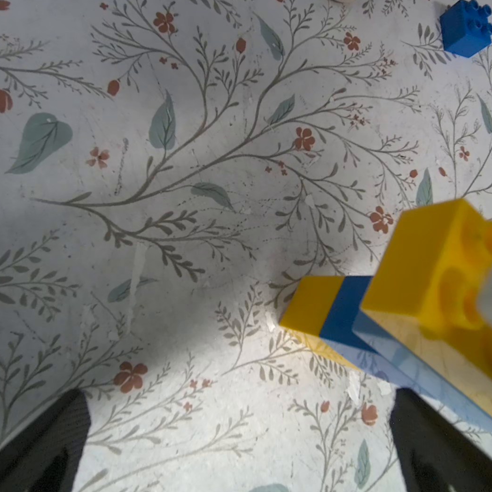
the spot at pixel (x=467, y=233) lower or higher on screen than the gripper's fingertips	Higher
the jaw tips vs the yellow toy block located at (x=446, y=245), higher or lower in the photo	Lower
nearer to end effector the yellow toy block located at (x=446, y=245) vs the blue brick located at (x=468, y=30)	The yellow toy block
